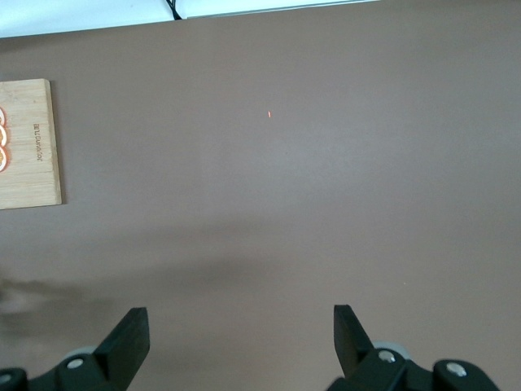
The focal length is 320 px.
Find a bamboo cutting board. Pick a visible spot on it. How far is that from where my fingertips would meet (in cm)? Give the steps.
Where the fingertips would meet: at (241, 311), depth ≈ 16.4 cm
Bamboo cutting board: at (29, 178), depth ≈ 58.9 cm
Forward = object depth - fingertip depth = 58.9 - 16.4 = 42.5 cm
Right of the fingertips ≈ -42.9 cm
Down from the fingertips ≈ -9.4 cm
Distance = √(forward² + right² + down²) = √(42.5² + (-42.9)² + (-9.4)²) = 61.1 cm
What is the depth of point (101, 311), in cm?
61.0
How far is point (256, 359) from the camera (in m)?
0.61
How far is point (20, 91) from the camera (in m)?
0.58
